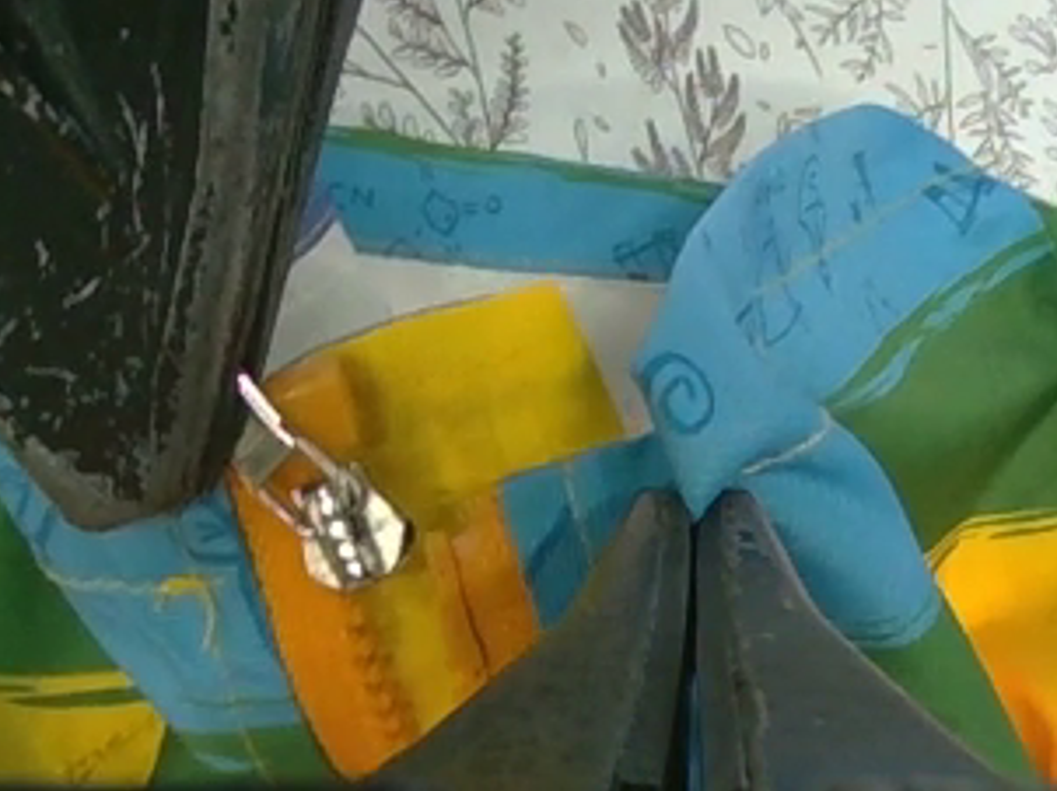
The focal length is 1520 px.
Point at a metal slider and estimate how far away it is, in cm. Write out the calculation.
Location: (351, 530)
Edge pixels: (247, 434), (388, 575)
Apparent size = √((388 - 247)² + (575 - 434)²) = 199 px
Physical size ≈ 1.9 cm
Depth = focal length · physical size / apparent size = 1520 · 1.9 / 199 = 14.5 cm
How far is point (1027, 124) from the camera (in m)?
0.366
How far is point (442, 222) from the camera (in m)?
0.273
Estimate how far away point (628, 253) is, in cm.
29.1
